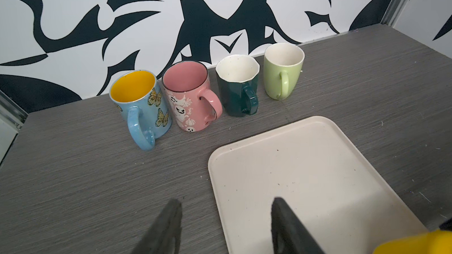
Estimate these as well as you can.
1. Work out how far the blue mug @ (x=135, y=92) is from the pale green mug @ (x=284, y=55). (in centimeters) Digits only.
33.3
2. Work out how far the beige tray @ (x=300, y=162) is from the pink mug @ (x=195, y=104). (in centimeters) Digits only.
21.7
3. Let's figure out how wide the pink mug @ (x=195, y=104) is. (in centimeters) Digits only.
8.0
